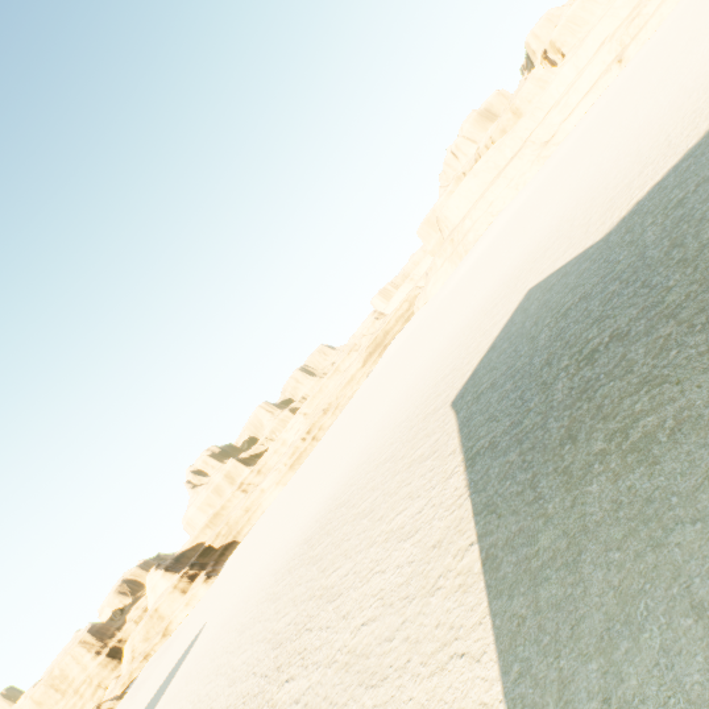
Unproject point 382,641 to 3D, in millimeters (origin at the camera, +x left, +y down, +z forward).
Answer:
(-588, 5737, 8131)

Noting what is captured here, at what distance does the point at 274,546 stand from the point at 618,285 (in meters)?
31.3

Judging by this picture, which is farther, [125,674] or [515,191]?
[515,191]

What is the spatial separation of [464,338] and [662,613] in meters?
20.8

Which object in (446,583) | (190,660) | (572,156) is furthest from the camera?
(572,156)

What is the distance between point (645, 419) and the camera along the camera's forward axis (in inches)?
237

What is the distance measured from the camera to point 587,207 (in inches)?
782

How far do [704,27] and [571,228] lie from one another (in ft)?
68.3

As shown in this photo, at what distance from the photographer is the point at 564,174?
3783 cm

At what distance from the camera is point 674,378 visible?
6.09 metres

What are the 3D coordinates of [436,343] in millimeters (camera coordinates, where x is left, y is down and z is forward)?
(-6672, -816, 33397)

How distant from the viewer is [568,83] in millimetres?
74026

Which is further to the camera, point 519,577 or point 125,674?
point 125,674

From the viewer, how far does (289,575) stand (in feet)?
67.2

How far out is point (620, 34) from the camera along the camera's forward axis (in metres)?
66.4

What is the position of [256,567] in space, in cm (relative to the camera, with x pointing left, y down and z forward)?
(792, 1747, 3406)

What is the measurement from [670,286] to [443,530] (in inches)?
270

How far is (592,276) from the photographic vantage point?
12.5 m

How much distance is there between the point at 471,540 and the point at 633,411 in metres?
3.75

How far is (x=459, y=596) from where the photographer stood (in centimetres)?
695

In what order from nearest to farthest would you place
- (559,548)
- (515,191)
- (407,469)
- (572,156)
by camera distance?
(559,548)
(407,469)
(572,156)
(515,191)

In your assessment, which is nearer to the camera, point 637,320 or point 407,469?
point 637,320

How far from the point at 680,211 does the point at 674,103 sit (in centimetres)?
1379
